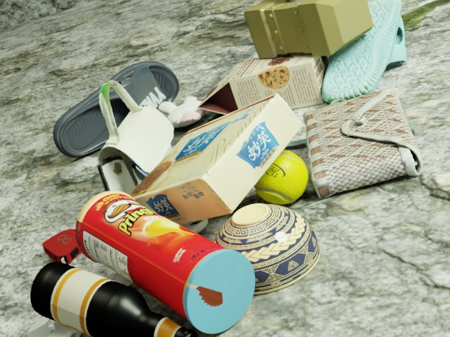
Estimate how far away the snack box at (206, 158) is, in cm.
88.5
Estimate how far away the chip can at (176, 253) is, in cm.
76.0
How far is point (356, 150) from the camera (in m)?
0.877
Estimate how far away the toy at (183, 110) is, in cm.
126.8
